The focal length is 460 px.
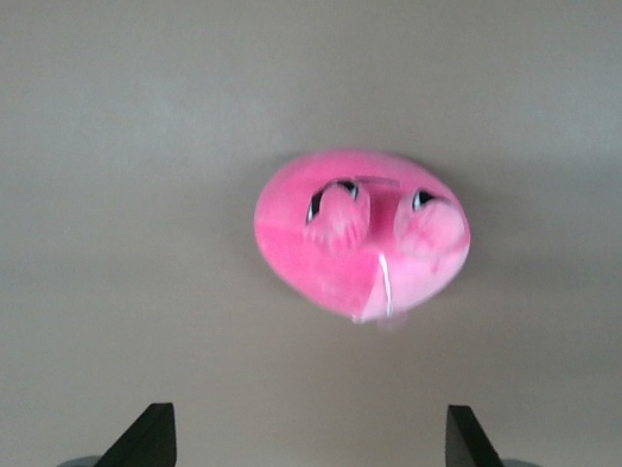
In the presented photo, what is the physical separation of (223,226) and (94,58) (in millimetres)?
204

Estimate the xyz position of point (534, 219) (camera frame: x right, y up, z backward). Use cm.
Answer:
(23.1, 1.5, -46.2)

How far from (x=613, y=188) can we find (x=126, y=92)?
0.499 m

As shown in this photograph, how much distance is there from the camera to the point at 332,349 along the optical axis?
50.7cm

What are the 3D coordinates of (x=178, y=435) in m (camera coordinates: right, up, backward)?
(-0.157, -0.241, -0.544)

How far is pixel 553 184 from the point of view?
0.454 m

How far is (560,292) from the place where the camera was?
1.553 ft

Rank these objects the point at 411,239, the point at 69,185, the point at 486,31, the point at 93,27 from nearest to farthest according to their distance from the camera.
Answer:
the point at 411,239 < the point at 486,31 < the point at 93,27 < the point at 69,185

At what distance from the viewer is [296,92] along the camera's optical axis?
460 mm

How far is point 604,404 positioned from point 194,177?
0.520 m

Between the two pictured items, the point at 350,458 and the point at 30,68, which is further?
the point at 350,458

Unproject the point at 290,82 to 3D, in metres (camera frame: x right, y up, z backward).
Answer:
(-0.020, 0.147, -0.459)

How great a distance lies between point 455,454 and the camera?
5.25 inches

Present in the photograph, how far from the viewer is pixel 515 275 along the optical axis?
474 millimetres

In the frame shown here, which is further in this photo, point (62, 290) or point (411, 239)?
point (62, 290)

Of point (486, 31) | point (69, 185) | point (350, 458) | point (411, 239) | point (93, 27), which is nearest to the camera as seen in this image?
point (411, 239)

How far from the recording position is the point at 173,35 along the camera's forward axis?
1.511 feet

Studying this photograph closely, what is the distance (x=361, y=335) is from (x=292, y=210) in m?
0.202

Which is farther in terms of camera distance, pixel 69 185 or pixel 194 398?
pixel 194 398

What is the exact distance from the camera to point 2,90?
48.5 cm

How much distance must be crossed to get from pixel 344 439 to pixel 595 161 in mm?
407

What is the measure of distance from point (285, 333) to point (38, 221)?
11.41 inches

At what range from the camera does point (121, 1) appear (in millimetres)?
459
